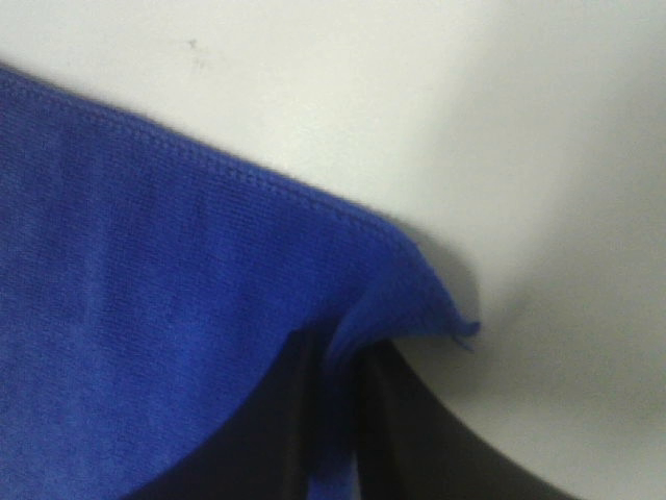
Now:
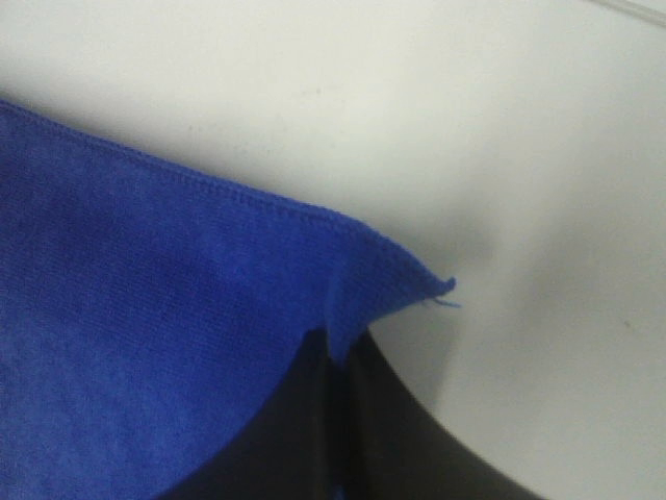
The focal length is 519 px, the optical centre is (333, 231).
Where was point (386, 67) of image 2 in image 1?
out of view
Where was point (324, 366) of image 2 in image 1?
on the gripper
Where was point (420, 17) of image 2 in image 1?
out of view
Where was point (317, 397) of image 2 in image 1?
on the gripper
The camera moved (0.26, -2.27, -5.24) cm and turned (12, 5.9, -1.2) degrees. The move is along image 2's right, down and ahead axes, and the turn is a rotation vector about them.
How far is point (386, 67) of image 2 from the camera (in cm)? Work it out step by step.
Match in image 1: out of view, so can't triangulate
Depth ≈ 17.6 cm
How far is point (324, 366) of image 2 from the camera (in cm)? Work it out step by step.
Match in image 1: it moves with the camera, so can't triangulate
Depth ≈ 9.8 cm
